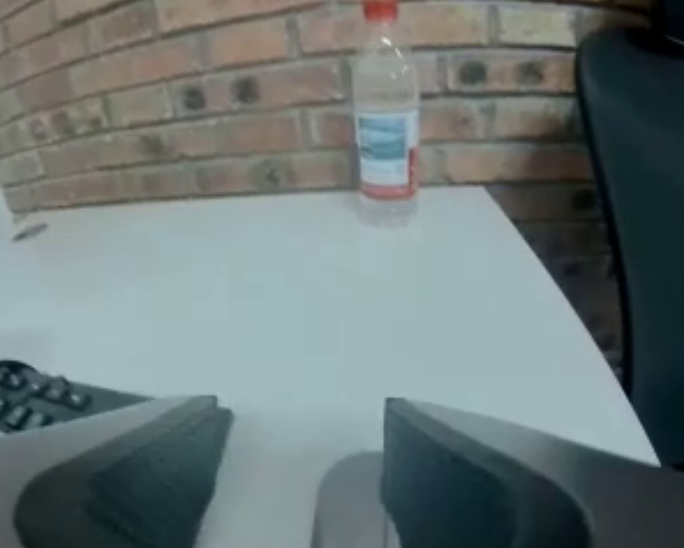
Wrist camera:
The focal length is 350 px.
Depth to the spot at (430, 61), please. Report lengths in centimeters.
37.8cm
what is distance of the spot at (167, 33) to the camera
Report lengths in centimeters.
36.4cm
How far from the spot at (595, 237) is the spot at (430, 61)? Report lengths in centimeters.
36.8cm
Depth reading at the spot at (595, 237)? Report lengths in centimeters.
49.0cm
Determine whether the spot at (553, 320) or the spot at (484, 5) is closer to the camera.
the spot at (553, 320)
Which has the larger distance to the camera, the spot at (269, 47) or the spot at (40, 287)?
the spot at (269, 47)
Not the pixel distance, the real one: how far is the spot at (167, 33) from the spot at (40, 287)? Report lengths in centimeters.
36.5cm
